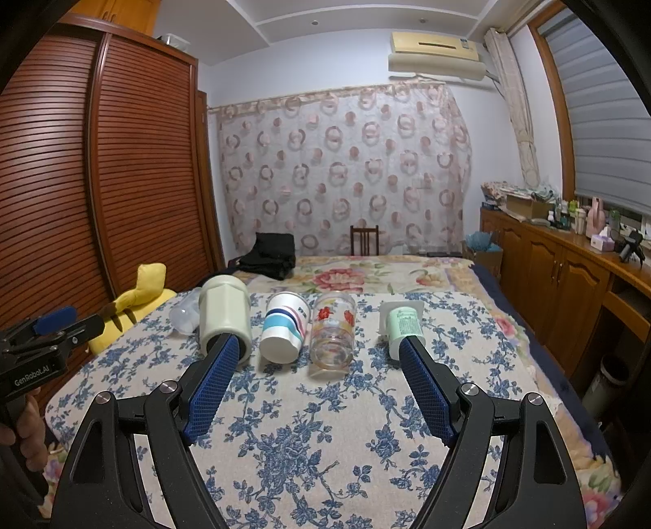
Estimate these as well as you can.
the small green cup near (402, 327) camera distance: 28.5 centimetres
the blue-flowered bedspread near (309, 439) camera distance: 20.1 centimetres
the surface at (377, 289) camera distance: 110.0 centimetres
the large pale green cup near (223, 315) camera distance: 30.6 centimetres
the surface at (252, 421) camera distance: 22.3 centimetres
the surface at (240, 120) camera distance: 194.6 centimetres
